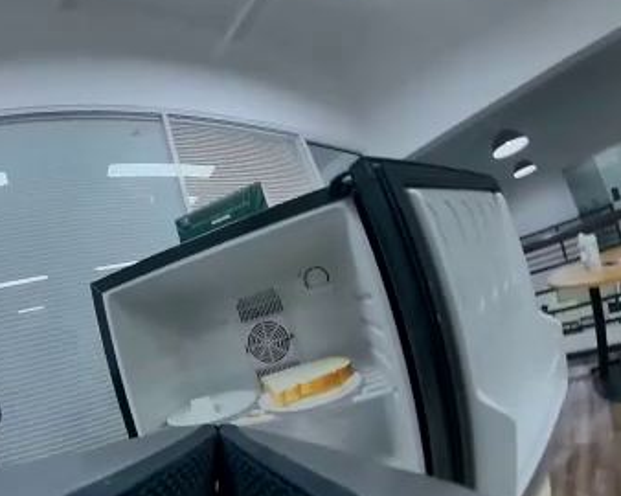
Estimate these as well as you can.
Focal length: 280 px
Which is the more faraway one, the point at 160,122 or the point at 302,103? Use a full sentence.
Seen from the camera, of the point at 160,122 and the point at 302,103 the further one is the point at 302,103.
What distance is the point at 85,228 from the camera at? Use a full sentence.
From the viewpoint of this photo, the point at 85,228 is 94.2 cm away.
Is the point at 388,191 further back in the scene than the point at 17,153? Answer yes or no.
No
From the camera, how far is the point at 57,193? Use a full sentence.
The point at 57,193 lies at roughly 90.5 cm from the camera.
What's the depth to the point at 373,267? Use a full sentence.
Measured from the camera, the point at 373,267 is 32.2 cm away.
